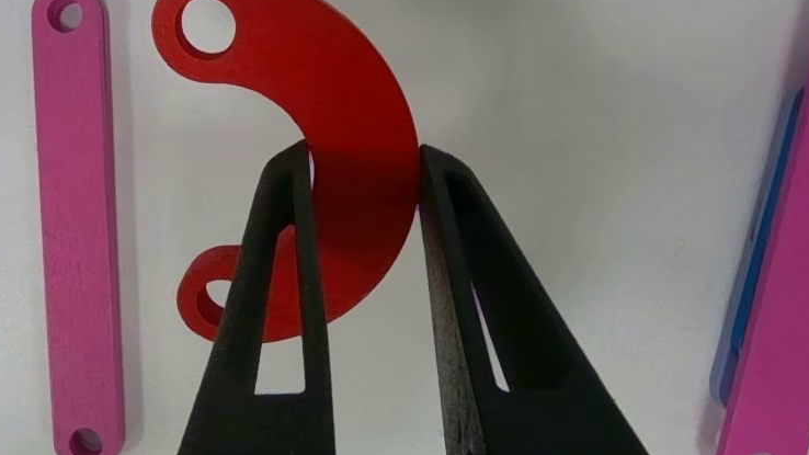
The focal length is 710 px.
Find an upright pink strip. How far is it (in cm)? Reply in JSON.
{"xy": [76, 226], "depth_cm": 18.4}
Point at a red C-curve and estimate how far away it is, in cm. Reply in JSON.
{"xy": [302, 49], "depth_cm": 12.1}
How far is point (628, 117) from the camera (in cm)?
18.0
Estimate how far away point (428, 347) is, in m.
0.186
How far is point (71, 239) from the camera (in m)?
0.184
